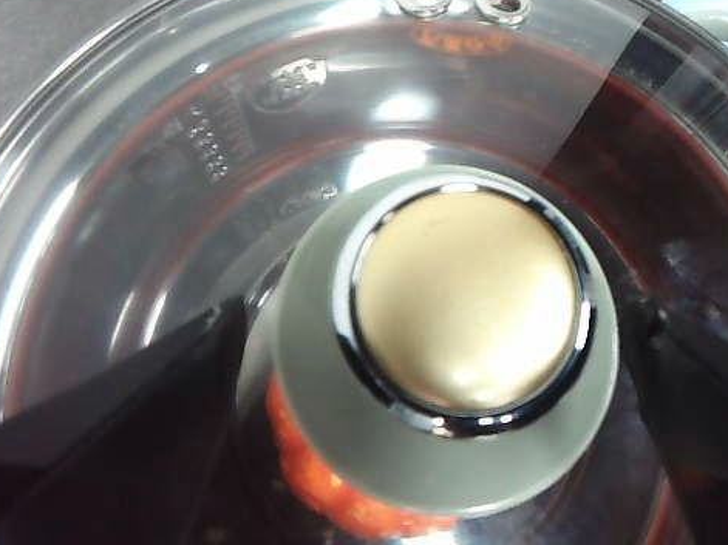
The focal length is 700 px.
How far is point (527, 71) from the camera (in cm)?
22.1
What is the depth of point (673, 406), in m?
0.11
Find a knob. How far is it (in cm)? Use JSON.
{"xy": [464, 337], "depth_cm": 11.5}
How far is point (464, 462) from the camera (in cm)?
12.3
